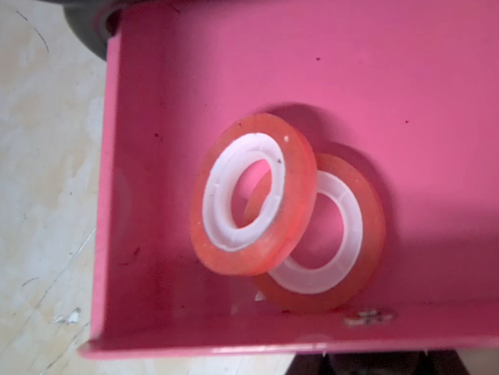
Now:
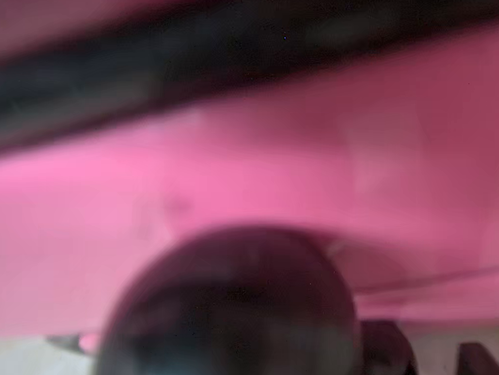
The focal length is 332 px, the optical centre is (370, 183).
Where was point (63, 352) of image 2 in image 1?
[94, 71]
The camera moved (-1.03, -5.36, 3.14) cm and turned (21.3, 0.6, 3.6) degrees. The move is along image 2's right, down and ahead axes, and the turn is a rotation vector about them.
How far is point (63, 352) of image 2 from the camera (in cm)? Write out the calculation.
In image 1: (94, 71)
Lens distortion: small, but non-square pixels can throw off triangulation
Estimated depth ≈ 15.9 cm
